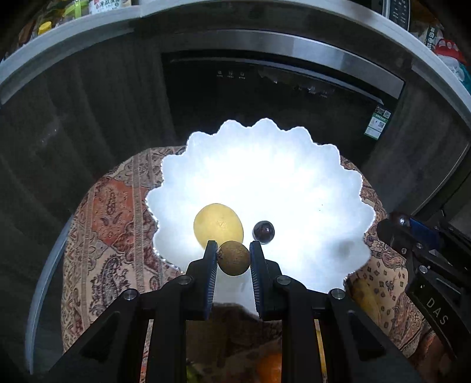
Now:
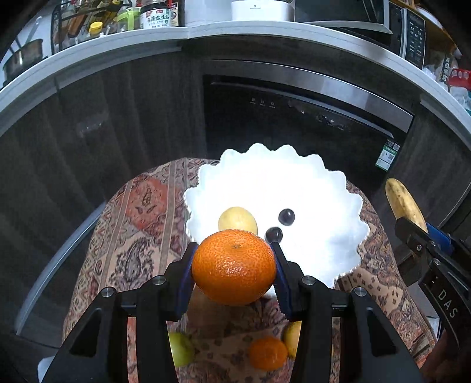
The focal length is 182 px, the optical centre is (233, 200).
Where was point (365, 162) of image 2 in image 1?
[353, 131]
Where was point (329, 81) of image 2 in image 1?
[307, 44]
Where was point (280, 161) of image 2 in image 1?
[259, 139]
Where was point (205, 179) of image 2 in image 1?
[172, 172]
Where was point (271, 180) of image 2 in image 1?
[250, 162]
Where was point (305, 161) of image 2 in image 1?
[288, 136]
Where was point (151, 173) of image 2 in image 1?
[113, 174]
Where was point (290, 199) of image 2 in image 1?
[276, 185]
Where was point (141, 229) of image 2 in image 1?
[110, 245]
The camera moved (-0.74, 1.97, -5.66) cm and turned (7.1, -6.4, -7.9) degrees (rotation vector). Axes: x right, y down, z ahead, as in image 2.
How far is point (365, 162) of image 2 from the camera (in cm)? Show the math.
Same point in image 1: (353, 131)
Lens distortion: too large to triangulate
Estimated depth ≈ 38.3 cm
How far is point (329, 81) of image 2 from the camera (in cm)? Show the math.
Same point in image 1: (307, 44)
Lens distortion: too large to triangulate
Estimated depth ≈ 30.5 cm
